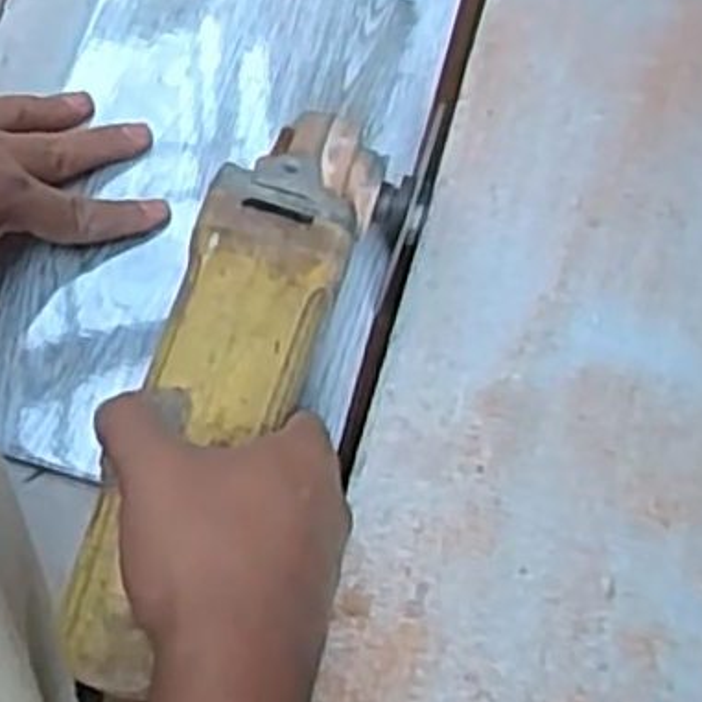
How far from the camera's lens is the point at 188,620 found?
377 mm

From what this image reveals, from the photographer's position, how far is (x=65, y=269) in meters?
0.551

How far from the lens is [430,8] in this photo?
2.007ft

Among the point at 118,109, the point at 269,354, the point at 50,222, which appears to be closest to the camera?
the point at 269,354

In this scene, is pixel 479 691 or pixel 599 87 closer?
pixel 479 691

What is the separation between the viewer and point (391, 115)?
59.2cm

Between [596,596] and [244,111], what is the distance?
0.280 metres

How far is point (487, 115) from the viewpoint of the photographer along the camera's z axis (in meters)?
0.599

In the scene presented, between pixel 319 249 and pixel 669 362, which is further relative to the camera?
pixel 669 362

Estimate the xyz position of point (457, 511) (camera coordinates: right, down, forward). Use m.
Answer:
(0.046, 0.070, 0.539)

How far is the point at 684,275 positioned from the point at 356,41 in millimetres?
197

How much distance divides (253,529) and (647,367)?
240mm

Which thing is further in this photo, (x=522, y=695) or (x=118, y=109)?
(x=118, y=109)

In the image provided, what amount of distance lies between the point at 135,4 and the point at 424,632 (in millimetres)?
338

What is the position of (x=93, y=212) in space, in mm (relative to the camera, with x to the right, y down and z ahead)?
(-119, -64, 538)

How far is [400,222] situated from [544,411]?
0.356ft

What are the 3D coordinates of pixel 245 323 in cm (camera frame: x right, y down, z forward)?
(-4.2, -1.1, 47.2)

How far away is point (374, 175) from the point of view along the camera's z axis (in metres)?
0.526

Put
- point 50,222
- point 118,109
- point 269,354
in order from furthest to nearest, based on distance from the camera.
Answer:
point 118,109, point 50,222, point 269,354

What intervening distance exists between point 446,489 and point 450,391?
0.046m

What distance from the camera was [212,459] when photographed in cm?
42.7

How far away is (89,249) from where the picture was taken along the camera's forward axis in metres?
0.555

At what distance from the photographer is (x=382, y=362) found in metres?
0.560
